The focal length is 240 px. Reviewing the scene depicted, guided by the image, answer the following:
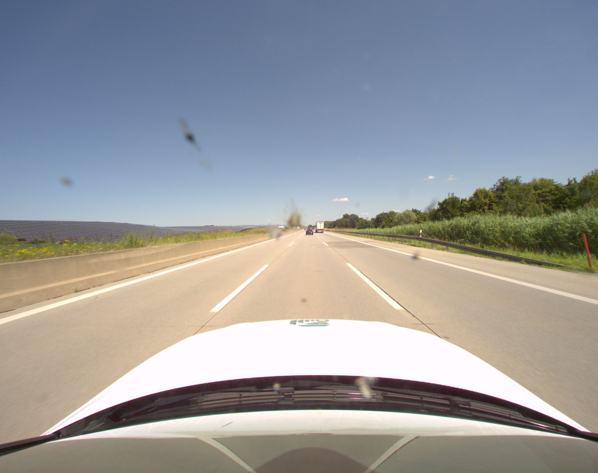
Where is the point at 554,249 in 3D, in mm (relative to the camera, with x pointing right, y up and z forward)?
(13290, -662, 12291)

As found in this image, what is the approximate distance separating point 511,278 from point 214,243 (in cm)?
1478

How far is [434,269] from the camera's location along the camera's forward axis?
8.59 meters

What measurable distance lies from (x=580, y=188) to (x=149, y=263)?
39.7m

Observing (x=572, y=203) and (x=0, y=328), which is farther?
(x=572, y=203)

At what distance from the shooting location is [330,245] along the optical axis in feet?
71.4

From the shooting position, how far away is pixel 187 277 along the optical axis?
812 cm

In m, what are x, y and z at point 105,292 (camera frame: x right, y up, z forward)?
(-4.84, -1.38, 6.34)

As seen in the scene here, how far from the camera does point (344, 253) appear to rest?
14.6m

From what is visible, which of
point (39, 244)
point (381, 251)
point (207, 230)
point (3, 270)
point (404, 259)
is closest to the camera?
point (3, 270)

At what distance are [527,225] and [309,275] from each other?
1479 centimetres

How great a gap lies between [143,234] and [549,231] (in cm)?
2005

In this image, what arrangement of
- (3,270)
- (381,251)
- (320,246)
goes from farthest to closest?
(320,246), (381,251), (3,270)

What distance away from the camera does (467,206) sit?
44.6 m

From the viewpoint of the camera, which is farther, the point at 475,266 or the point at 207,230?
the point at 207,230

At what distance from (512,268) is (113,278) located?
13302 mm

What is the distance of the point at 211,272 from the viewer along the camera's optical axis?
9.06m

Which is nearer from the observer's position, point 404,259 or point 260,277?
point 260,277

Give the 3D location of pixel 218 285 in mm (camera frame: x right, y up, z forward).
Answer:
(-2189, -1320, 6800)

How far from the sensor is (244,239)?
23409 millimetres

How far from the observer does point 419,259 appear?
1128 cm

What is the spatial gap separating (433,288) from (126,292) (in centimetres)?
769

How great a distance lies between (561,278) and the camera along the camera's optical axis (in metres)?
6.69
